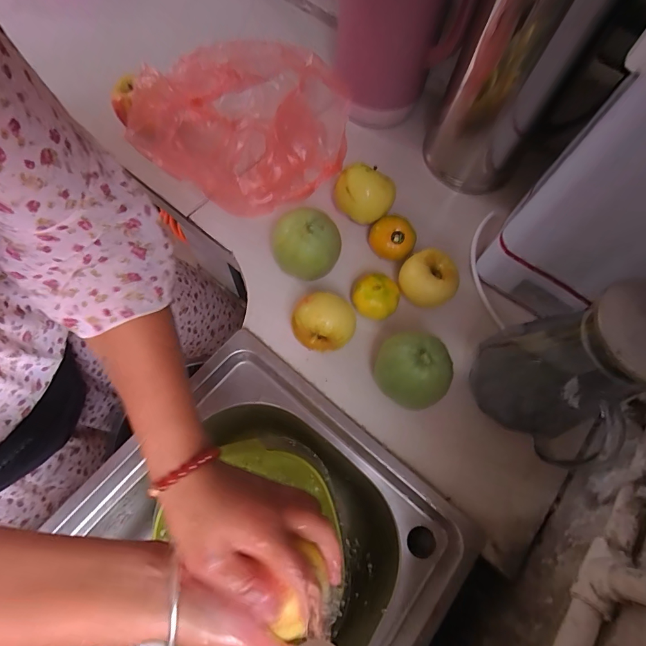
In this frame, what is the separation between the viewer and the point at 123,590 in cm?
23.4

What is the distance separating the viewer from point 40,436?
0.434 m

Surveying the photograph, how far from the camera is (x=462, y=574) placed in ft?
1.243

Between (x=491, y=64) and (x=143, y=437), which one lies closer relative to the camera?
(x=143, y=437)

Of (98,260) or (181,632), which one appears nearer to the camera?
(181,632)

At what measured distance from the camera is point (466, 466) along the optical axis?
0.429 metres

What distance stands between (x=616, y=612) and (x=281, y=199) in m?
0.505

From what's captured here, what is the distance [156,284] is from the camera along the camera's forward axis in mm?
294

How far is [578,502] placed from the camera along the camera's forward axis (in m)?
0.388

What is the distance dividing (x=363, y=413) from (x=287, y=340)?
0.131 meters

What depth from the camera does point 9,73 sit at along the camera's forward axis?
19.5 centimetres

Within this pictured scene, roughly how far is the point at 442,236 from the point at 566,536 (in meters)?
0.402

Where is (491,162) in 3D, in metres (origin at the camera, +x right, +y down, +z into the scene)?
(0.254, -0.243, 0.551)

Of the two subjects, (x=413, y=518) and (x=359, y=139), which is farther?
(x=359, y=139)

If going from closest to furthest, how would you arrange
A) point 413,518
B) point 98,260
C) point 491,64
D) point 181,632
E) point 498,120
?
point 181,632 < point 98,260 < point 413,518 < point 498,120 < point 491,64

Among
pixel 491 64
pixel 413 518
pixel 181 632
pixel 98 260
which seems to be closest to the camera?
pixel 181 632

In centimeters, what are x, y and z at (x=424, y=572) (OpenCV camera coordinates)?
(10.9, 26.8, 39.1)

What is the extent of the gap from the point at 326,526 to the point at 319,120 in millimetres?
518

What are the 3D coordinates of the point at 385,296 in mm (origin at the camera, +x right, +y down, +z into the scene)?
(76, -33, 445)

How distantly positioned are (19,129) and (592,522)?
0.549 metres

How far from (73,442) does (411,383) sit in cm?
54.6

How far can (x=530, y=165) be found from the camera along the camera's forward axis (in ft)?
1.695

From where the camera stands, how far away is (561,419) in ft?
1.214
